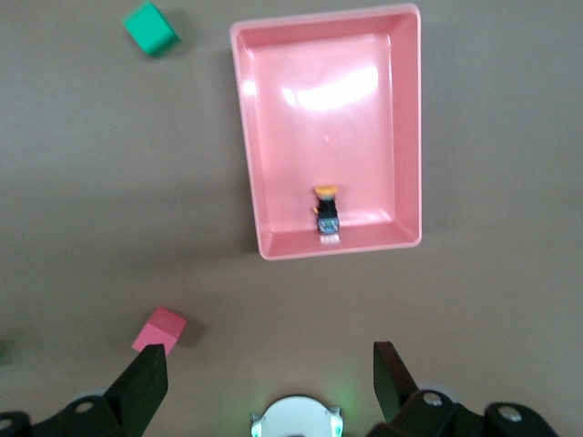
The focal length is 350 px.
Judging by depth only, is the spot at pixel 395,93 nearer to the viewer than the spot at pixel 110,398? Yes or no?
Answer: no
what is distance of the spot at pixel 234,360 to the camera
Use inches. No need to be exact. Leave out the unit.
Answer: 27
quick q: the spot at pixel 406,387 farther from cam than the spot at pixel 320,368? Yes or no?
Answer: no
